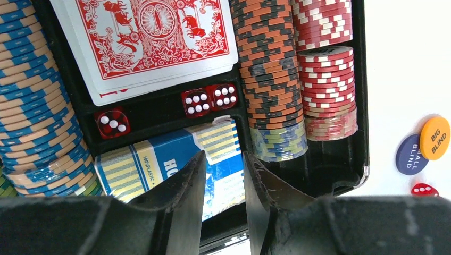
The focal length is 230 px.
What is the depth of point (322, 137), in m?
0.168
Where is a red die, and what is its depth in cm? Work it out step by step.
Location: (111, 120)
Edges: (108, 110), (117, 136)
Apparent size = sqrt((117 - 108)^2 + (136 - 110)^2) = 28 px
Real size: about 1.7 cm
Distance from the camera = focal length * real size / apparent size = 230 * 1.7 / 28 = 14.0 cm
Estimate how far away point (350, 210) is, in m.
0.033
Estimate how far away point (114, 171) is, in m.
0.135
